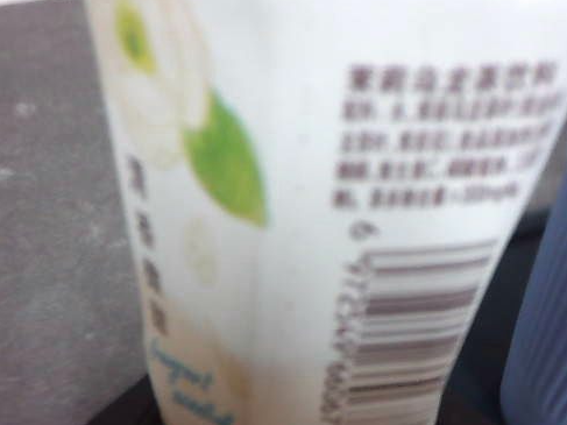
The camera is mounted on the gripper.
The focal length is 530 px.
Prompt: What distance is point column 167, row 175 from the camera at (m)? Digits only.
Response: 0.059

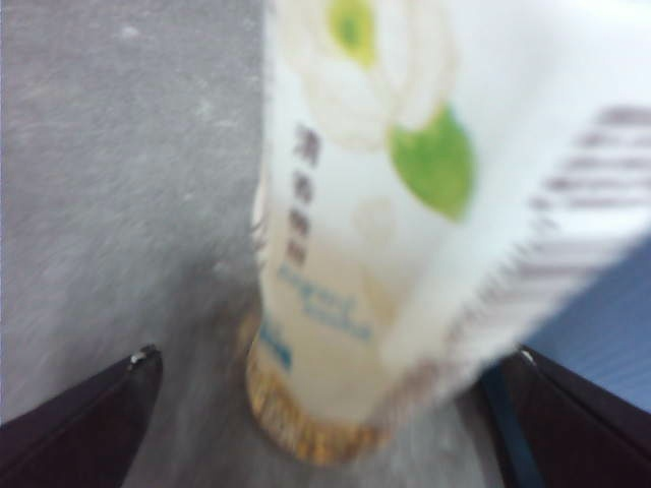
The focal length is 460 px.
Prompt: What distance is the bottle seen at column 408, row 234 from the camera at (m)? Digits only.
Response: 0.066

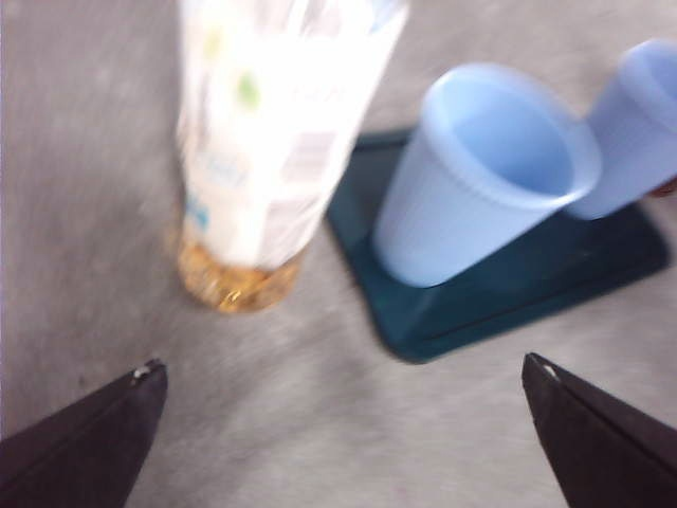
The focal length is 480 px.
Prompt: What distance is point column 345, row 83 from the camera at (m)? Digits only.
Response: 0.133

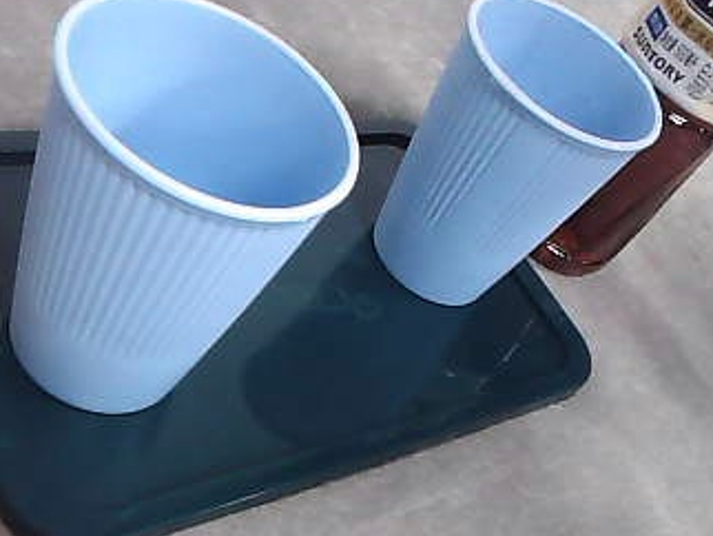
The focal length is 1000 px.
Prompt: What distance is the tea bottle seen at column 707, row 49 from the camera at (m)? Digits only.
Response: 0.426

